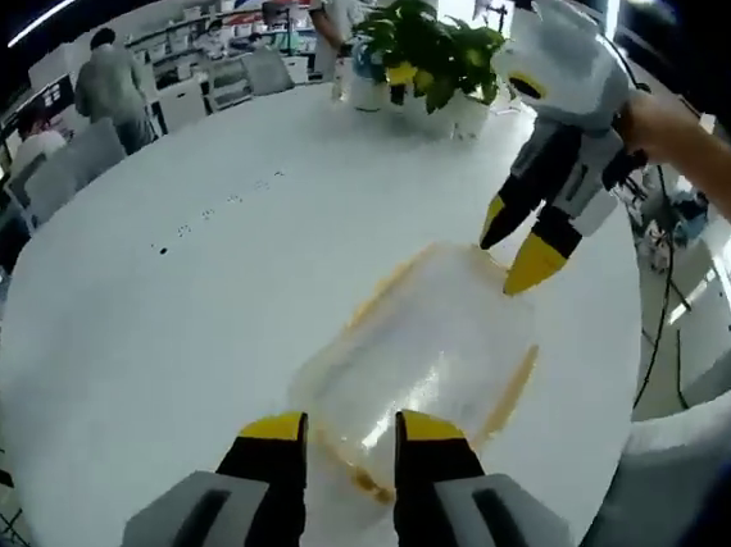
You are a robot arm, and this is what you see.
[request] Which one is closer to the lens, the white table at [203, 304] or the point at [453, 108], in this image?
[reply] white table at [203, 304]
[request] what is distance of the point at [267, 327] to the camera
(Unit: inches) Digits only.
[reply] 9.2
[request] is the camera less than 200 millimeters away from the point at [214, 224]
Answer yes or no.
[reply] No
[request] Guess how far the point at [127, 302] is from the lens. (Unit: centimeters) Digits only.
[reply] 23.3
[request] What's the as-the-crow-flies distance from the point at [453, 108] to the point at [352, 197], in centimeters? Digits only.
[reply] 34.4
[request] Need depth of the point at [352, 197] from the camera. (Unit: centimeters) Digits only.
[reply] 36.4
